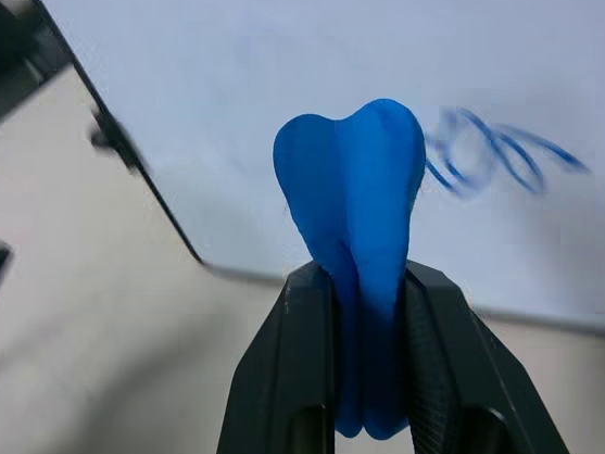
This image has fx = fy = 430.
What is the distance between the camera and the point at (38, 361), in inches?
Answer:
11.6
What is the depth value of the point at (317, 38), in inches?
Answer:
5.7
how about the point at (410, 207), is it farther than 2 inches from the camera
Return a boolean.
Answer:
True
